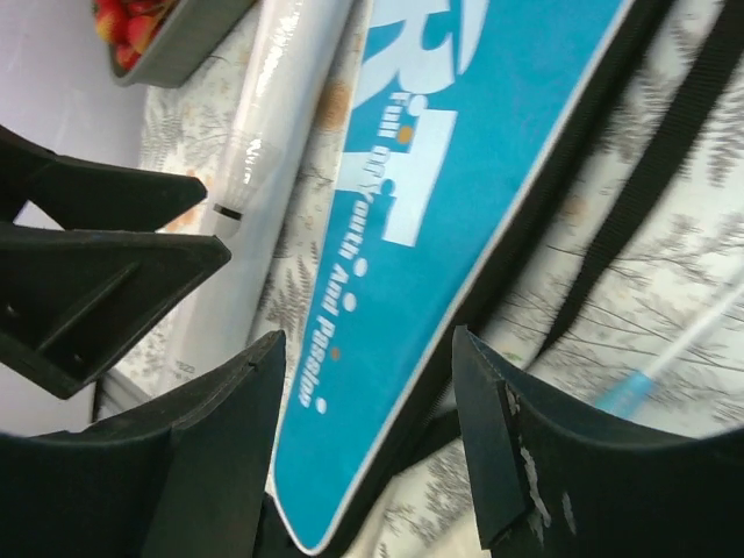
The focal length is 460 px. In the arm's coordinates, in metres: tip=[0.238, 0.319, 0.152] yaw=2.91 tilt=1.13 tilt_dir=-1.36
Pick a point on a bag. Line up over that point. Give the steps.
Bag: at (481, 101)
Where the gripper would land: (537, 335)
Gap right in the picture ≈ -0.015 m
Gap up in the picture ≈ 0.127 m
Picture right, in the arm's axes = (cos(yaw), sin(yaw)) = (cos(2.91), sin(2.91)) = (-0.973, 0.230)
Picture up, in the arm's axes = (-sin(yaw), cos(yaw)) = (-0.230, -0.973)
Move = gap right × picture right + gap up × picture up = -0.015 × (-0.973, 0.230) + 0.127 × (-0.230, -0.973) = (-0.015, -0.127) m
New position = tip + move = (0.238, 0.319) + (-0.015, -0.127) = (0.223, 0.192) m
Distance to move = √((-0.015)² + (-0.127)²) = 0.128 m
Lined up to begin with (within 0.02 m)? 0.128 ≥ 0.02, so no
